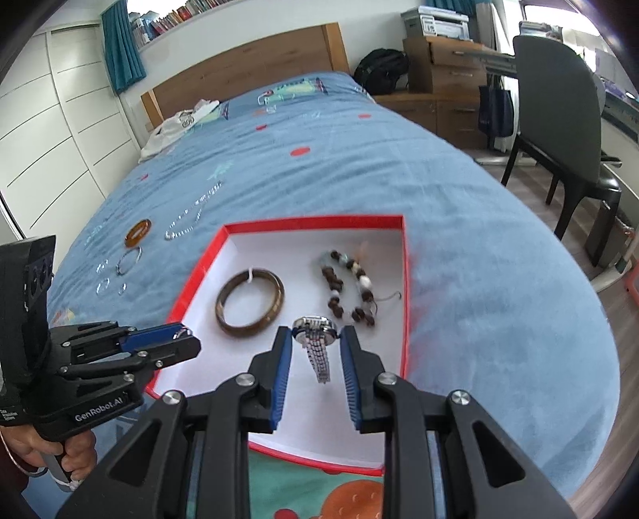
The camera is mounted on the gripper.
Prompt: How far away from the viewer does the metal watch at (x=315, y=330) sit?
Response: Roughly 4.5in.

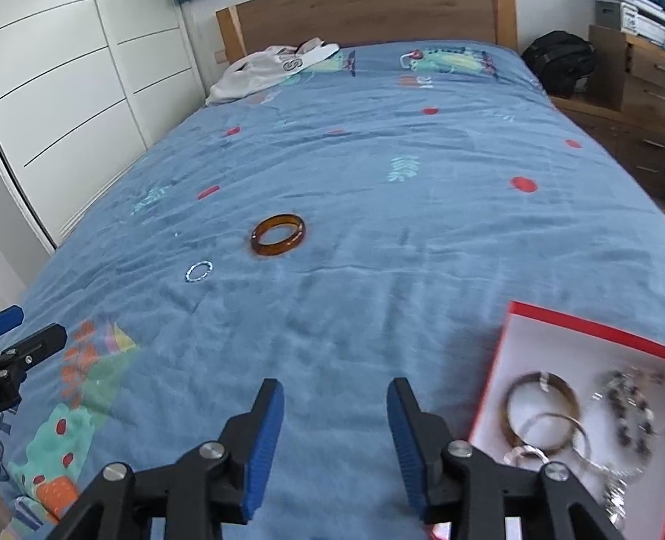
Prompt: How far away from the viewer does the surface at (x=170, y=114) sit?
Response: Roughly 60.5in.

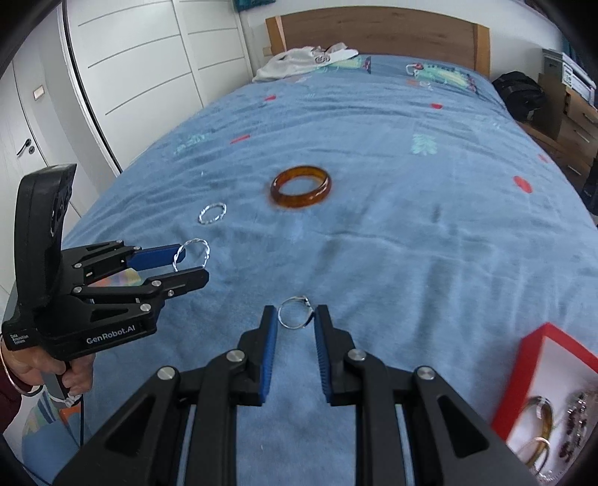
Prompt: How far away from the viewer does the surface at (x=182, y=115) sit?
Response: Roughly 42.2in.

